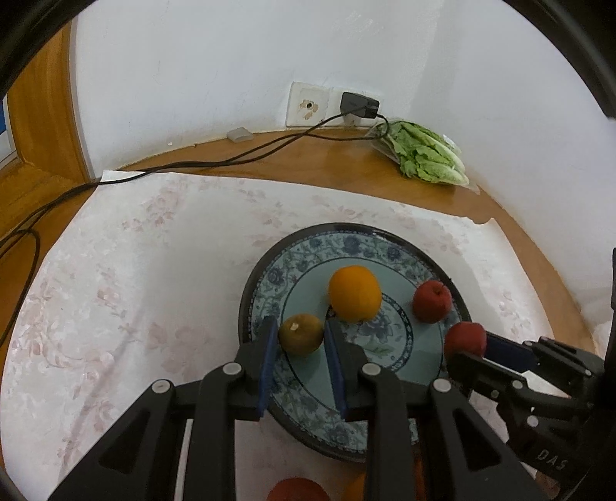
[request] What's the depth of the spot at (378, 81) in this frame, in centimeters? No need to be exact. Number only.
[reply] 39
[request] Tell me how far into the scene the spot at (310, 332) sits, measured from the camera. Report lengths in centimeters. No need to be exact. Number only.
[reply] 12
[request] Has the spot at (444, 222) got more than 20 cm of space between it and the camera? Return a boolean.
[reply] True
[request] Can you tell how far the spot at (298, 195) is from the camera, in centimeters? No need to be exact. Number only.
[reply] 25
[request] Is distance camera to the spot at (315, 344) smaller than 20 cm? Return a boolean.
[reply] True
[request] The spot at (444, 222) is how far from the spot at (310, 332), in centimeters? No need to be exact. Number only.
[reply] 26
